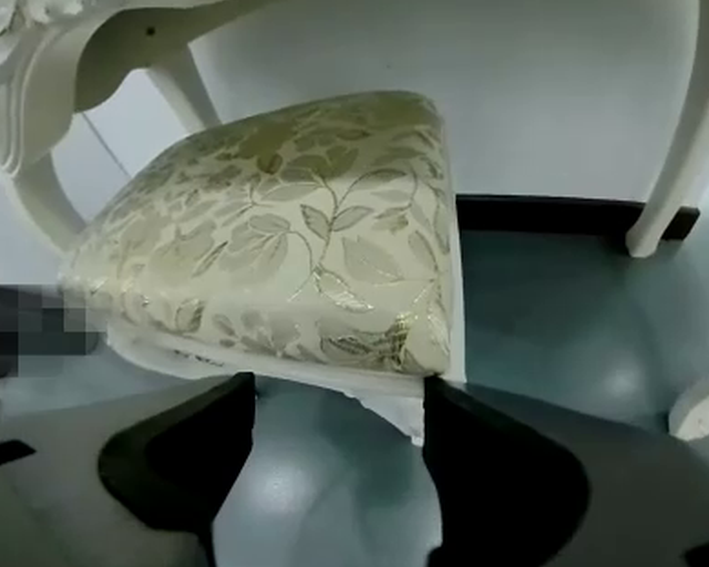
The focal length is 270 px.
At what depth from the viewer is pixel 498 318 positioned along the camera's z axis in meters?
0.516

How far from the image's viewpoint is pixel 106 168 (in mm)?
697

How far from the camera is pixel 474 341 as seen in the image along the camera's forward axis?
0.505m

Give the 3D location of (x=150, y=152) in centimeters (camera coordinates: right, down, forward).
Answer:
(-64.3, -39.7, 66.7)

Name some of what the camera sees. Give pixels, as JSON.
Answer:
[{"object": "stool", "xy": [287, 232]}]

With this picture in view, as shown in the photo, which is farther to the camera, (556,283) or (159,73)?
(556,283)

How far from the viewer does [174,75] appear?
357mm

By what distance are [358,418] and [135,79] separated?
921 mm

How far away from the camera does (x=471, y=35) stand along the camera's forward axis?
30.5 cm

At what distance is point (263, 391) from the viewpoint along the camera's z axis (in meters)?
0.533

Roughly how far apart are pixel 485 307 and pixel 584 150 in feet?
1.191

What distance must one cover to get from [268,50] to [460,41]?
0.342 metres

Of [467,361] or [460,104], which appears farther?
[467,361]

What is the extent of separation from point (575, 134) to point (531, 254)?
27.2 centimetres

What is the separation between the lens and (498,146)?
1.501 feet

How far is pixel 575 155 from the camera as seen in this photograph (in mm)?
420

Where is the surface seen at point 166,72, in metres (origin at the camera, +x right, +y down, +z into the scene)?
(-0.341, -0.376, 0.343)

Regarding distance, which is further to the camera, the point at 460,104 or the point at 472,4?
the point at 460,104
